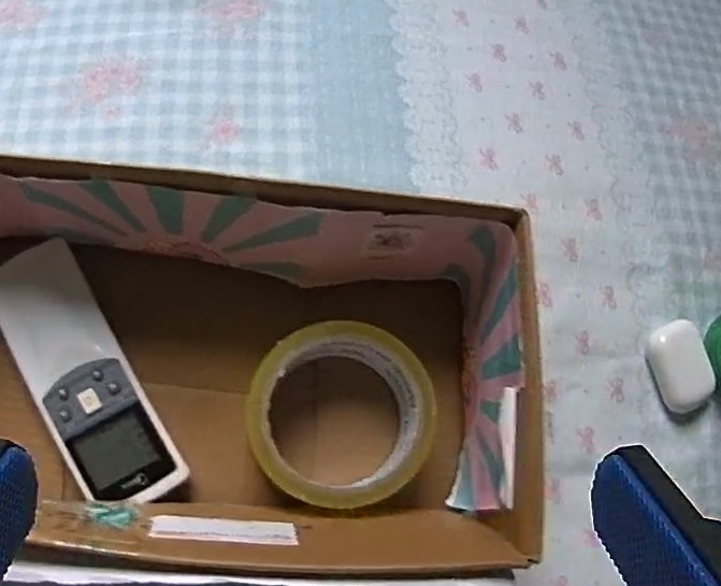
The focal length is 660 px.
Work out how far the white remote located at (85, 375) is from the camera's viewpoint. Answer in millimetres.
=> 335
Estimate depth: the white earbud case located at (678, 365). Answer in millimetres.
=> 399
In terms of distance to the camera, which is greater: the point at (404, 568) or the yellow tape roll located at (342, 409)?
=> yellow tape roll located at (342, 409)
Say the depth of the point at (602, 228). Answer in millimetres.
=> 433
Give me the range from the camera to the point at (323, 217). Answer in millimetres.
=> 314
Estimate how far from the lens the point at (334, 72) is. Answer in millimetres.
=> 437
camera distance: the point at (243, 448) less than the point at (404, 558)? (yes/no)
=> no
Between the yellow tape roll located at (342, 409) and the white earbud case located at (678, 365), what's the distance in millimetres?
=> 222
